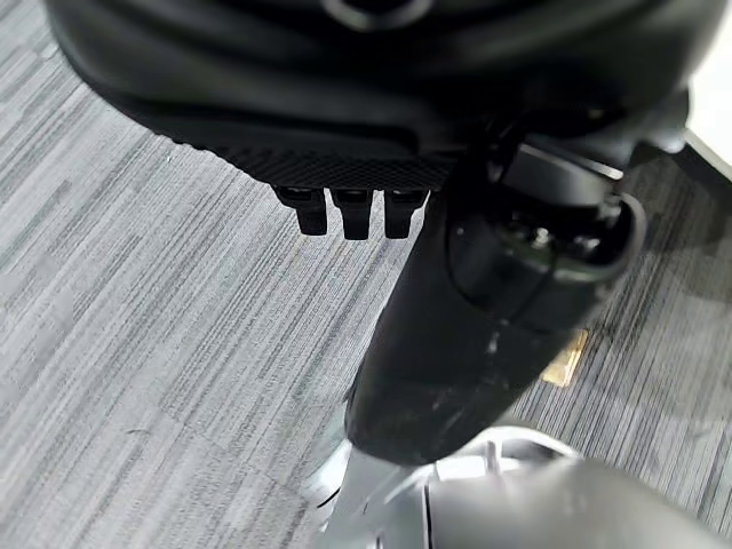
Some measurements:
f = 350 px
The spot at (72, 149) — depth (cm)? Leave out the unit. 72.5
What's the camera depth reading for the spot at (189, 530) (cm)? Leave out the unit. 55.1
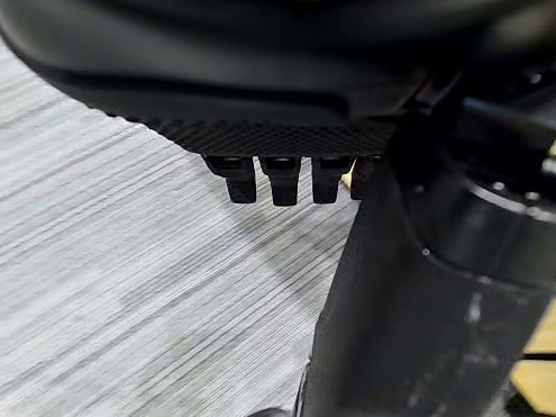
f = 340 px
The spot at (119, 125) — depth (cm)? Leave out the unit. 72.7
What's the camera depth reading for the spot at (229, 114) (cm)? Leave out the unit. 6.6
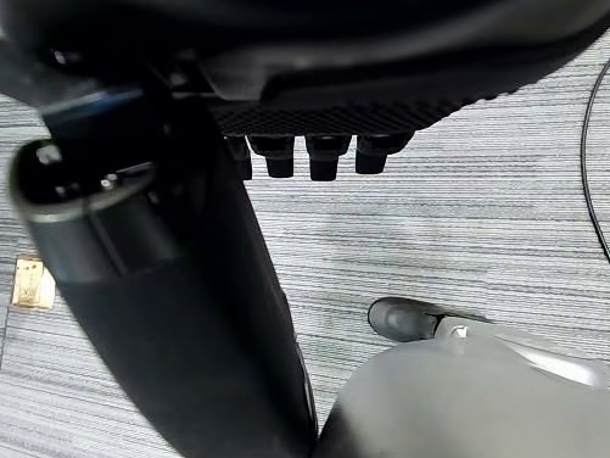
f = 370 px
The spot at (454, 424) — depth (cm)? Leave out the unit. 10.1
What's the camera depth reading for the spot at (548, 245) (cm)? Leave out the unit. 56.7
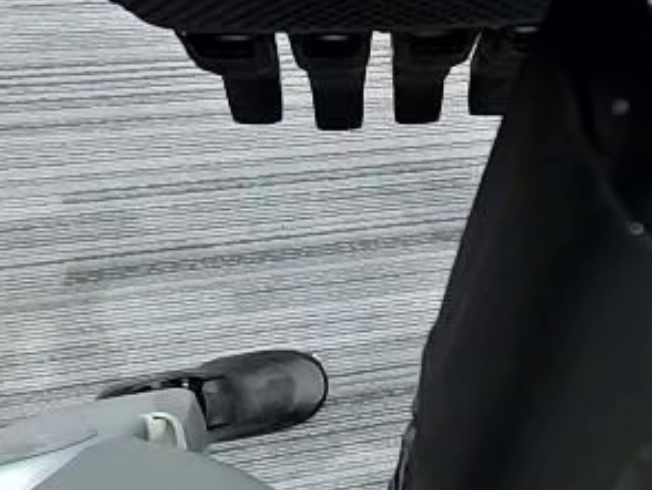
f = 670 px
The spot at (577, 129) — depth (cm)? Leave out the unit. 5.0
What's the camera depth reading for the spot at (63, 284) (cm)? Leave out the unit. 59.9
